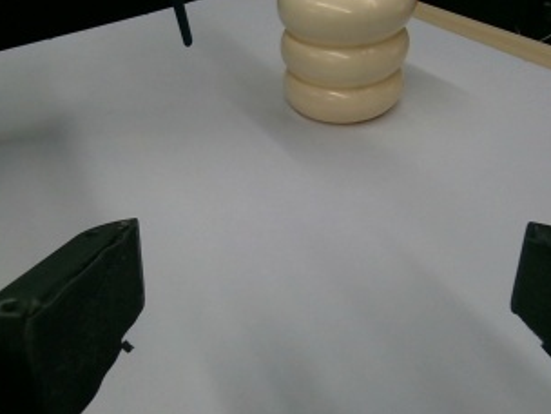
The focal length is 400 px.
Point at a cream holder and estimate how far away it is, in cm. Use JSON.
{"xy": [345, 35], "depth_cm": 27.3}
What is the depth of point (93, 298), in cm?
6.5
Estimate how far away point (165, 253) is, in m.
0.241
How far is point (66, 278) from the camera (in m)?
0.060
